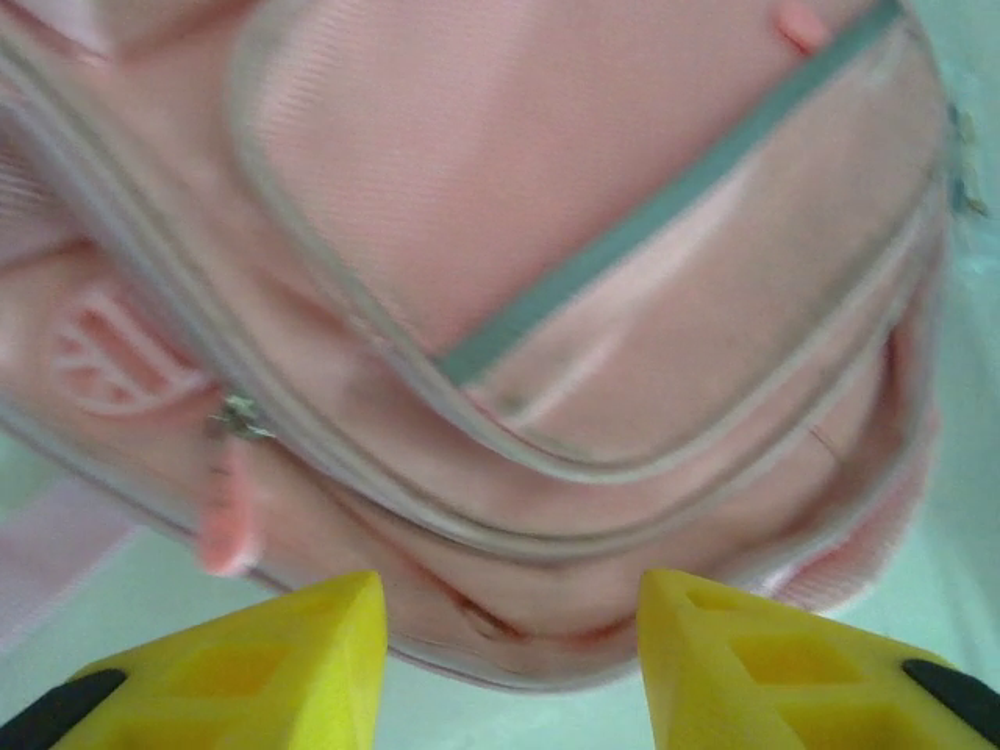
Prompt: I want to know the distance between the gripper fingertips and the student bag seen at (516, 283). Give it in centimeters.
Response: About 7.7 centimeters from the student bag seen at (516, 283).

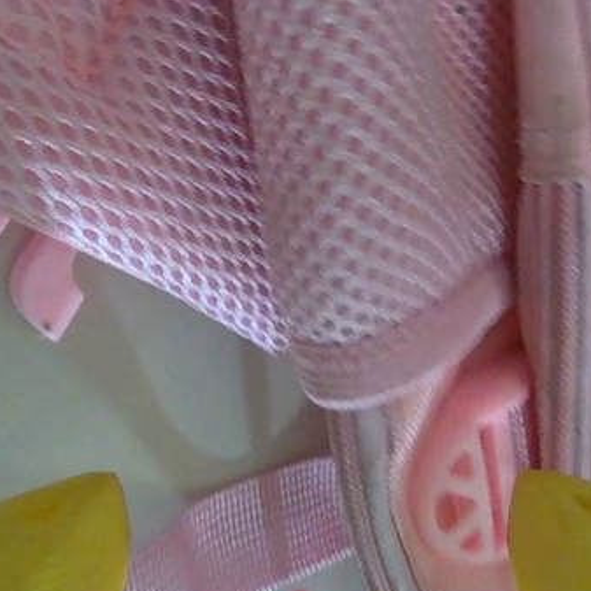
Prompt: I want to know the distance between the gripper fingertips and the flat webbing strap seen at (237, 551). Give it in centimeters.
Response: About 5.3 centimeters from the flat webbing strap seen at (237, 551).

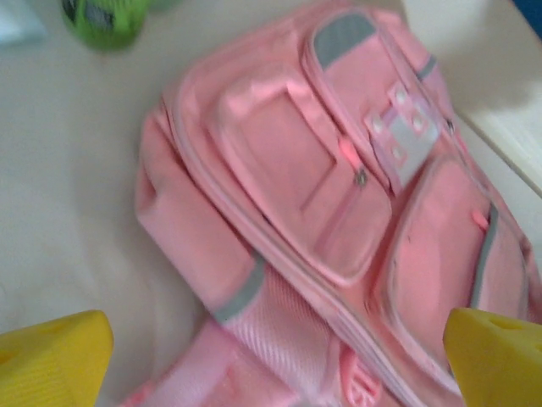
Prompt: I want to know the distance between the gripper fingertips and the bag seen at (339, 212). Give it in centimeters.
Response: About 16.4 centimeters from the bag seen at (339, 212).

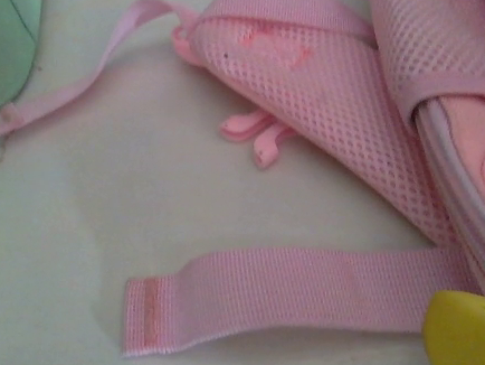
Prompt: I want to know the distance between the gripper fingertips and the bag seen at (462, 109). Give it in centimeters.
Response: About 10.5 centimeters from the bag seen at (462, 109).

